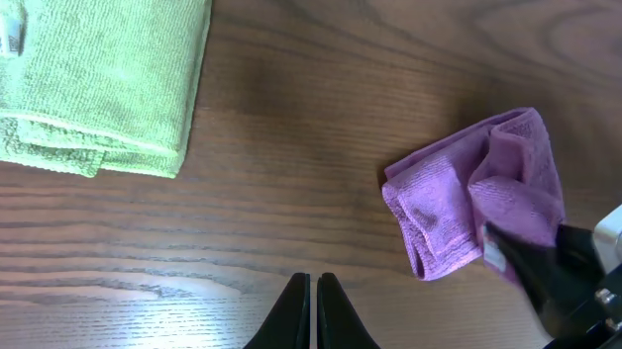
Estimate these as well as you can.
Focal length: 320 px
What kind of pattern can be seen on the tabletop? The brown surface has streaky wood grain running across it.
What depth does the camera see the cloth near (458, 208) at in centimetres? Maybe 26.0 cm.
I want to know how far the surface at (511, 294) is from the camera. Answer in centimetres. 31.3 cm, roughly.
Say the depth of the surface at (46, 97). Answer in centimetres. About 18.4 cm.
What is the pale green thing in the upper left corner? A folded cloth or towel
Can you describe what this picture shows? A wooden surface seen from above holds a folded light green cloth at the upper left and a crumpled purple cloth at the right, with dark gripper parts at the bottom and right edges.
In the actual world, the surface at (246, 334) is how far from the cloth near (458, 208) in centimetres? About 19.8 cm.
